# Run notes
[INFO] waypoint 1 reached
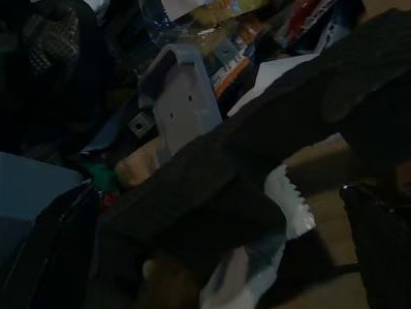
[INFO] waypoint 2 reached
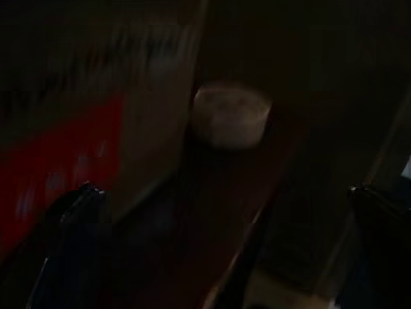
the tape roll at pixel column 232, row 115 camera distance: 43.8 cm
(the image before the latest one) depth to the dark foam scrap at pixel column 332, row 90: 8.2 cm
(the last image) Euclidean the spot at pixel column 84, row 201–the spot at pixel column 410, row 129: 88.7 cm
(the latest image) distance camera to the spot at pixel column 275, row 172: 43.5 cm
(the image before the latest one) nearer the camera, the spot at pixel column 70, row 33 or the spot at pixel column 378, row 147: the spot at pixel column 378, row 147
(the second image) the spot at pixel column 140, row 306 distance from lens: 26.0 cm
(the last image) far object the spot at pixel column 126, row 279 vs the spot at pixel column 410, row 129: the spot at pixel column 410, row 129
